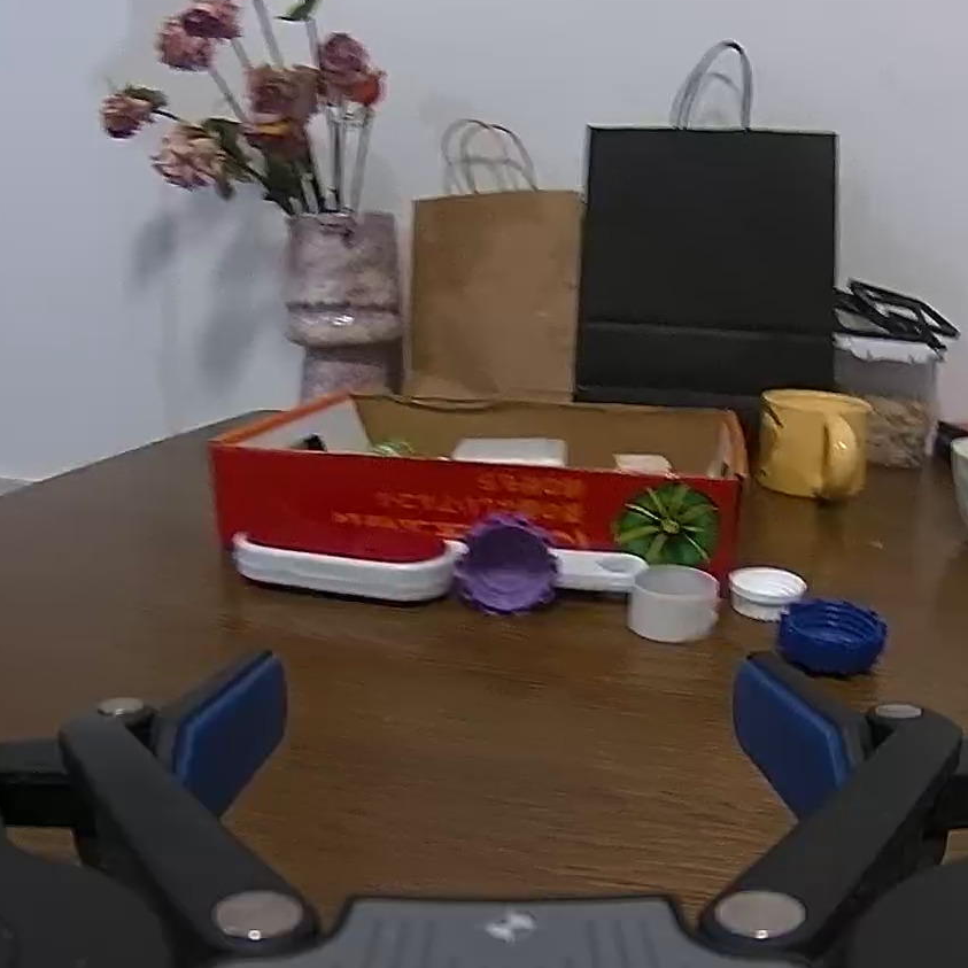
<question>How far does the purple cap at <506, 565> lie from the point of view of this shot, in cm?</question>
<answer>about 45.2 cm</answer>
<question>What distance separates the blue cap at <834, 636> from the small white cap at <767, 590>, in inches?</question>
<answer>about 2.7 in</answer>
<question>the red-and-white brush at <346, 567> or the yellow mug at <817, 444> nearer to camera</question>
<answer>the red-and-white brush</answer>
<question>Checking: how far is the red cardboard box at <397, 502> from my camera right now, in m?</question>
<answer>about 0.504 m</answer>
